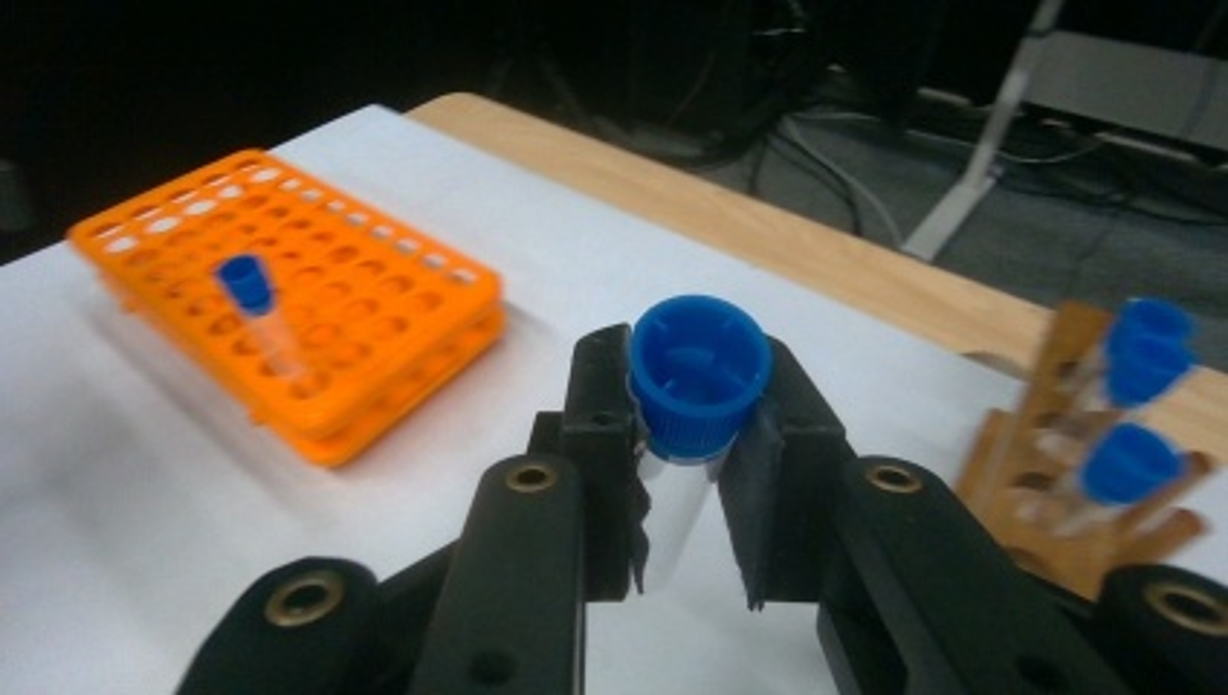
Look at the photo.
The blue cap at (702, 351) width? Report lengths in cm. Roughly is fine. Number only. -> 2
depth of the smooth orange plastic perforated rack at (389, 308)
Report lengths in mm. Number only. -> 310
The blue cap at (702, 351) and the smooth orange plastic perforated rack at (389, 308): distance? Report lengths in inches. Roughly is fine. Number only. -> 10
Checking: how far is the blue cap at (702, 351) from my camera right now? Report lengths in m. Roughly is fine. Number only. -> 0.09
